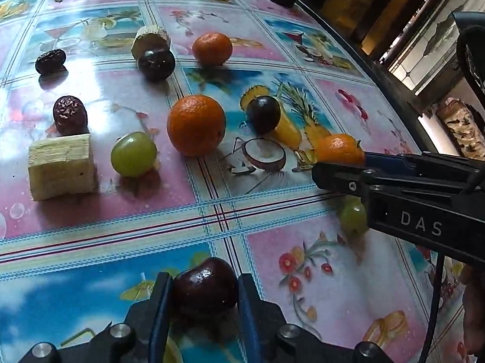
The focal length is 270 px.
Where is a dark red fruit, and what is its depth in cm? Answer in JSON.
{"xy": [69, 113], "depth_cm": 13.7}
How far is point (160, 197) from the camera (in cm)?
14.8
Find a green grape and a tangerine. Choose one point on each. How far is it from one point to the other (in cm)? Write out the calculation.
Green grape: pixel (134, 152), depth ≈ 13.6 cm
Tangerine: pixel (197, 123), depth ≈ 14.0 cm
Gap in the image plane ≈ 3.7 cm
Depth gap = 14.0 - 13.6 = 0.4 cm
Total distance = sqrt(gap in the image plane^2 + depth gap^2) = sqrt(3.7^2 + 0.4^2) = 3.7 cm
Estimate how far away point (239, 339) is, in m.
0.125
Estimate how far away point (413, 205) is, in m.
0.079
